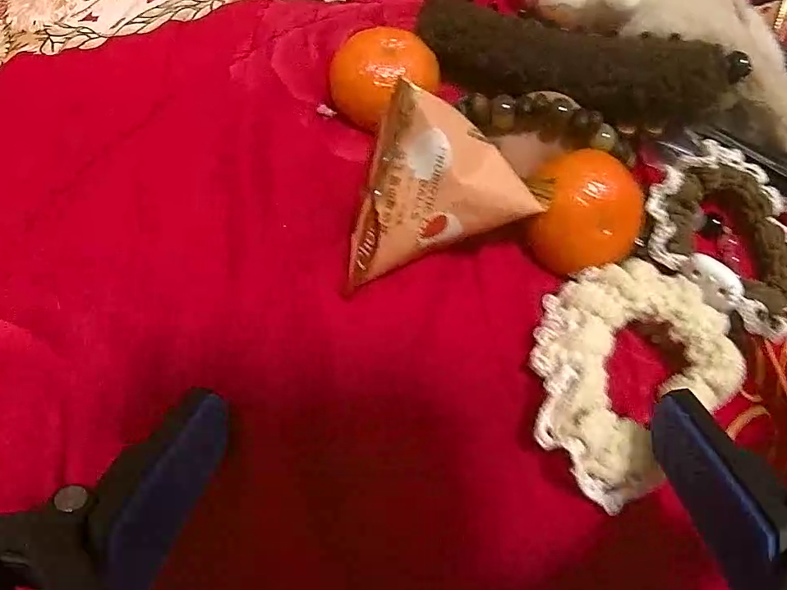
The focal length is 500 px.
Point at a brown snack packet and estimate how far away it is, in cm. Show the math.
Position in the image: (439, 183)
Opposite edges: (386, 113), (443, 247)
Apparent size = √((443 − 386)² + (247 − 113)²) = 146 px
Real size ≈ 3.8 cm
Depth = focal length × real size ÷ apparent size = 500 × 3.8 ÷ 146 = 13.0 cm
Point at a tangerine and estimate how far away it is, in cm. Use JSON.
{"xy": [376, 57], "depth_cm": 16.3}
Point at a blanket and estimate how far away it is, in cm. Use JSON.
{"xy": [48, 239], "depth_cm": 12.2}
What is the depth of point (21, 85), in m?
0.150
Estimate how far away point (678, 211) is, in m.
0.160
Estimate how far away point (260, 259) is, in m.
0.135
